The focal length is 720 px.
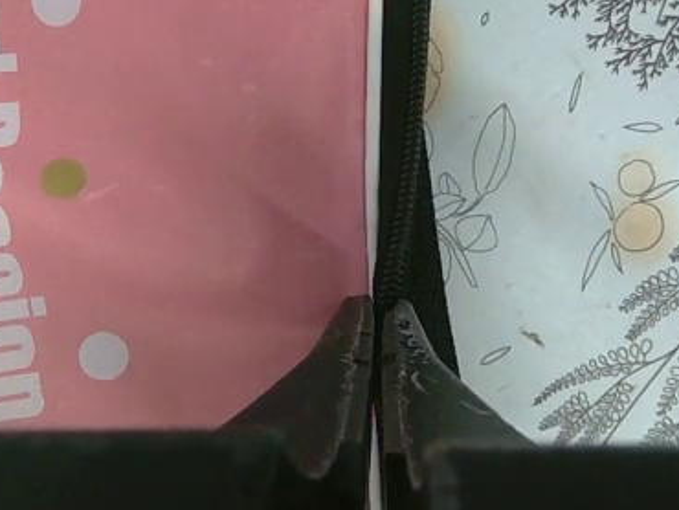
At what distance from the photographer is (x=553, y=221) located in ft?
0.515

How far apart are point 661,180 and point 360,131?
0.068 meters

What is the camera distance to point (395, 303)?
140mm

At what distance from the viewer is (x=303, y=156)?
0.499 feet

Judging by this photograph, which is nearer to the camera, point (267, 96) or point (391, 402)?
point (391, 402)

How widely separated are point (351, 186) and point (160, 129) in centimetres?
4.2

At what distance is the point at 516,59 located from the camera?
0.511 feet

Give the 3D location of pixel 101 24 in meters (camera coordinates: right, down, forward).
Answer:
(-0.050, -0.049, 0.153)

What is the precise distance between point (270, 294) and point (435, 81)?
5.9 cm

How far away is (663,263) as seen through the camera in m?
0.155

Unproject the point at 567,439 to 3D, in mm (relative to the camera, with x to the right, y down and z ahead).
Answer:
(51, 41, 159)

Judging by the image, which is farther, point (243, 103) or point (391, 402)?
point (243, 103)

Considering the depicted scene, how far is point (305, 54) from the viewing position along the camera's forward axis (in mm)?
150

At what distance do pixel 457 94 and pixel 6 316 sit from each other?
0.364ft

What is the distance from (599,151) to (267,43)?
7.6cm

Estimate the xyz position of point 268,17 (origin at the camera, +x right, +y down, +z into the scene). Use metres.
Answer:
(-0.015, -0.050, 0.150)

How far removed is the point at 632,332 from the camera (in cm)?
15.6

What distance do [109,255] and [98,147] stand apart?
2.3 cm

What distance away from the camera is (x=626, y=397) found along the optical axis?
0.157 meters

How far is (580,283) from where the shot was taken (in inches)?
6.18

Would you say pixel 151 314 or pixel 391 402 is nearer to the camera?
pixel 391 402
